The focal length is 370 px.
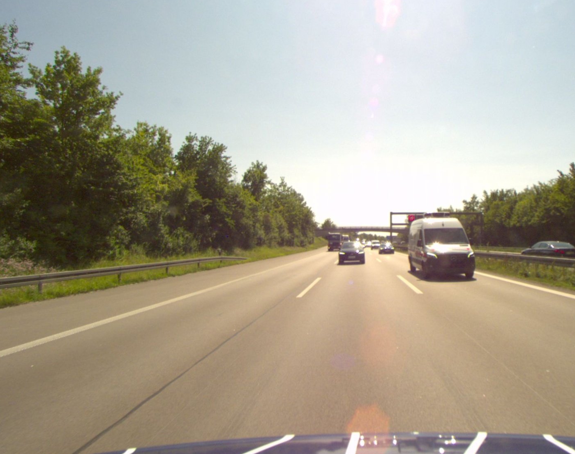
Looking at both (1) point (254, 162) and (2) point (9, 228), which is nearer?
(2) point (9, 228)

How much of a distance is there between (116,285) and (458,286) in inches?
542

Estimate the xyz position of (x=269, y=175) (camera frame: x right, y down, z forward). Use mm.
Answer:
(-2453, -8783, 67495)

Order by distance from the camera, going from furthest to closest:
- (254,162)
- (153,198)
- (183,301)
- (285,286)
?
(254,162) → (153,198) → (285,286) → (183,301)

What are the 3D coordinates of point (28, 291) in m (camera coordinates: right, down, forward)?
(-8.95, 2.37, 15.24)

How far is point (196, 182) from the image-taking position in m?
36.9

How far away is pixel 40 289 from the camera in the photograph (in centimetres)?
1360

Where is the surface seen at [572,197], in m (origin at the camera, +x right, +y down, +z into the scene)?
(37.98, -4.09, 43.89)

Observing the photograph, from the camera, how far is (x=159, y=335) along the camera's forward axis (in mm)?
7648

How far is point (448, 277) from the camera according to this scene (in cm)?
1507

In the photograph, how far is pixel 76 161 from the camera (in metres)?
22.1

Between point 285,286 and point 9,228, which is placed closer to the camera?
point 285,286

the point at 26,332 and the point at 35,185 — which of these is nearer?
the point at 26,332

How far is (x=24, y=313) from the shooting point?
11.5 meters

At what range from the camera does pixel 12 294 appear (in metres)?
14.8

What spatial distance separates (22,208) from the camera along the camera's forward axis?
62.2 ft

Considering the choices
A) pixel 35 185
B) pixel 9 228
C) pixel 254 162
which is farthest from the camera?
pixel 254 162

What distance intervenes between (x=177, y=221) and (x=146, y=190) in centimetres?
539

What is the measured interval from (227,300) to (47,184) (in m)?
13.7

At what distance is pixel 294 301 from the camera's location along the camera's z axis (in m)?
10.9

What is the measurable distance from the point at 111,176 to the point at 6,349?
17.6 metres

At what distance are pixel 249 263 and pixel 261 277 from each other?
14.7m

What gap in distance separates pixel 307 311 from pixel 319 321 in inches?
50.9
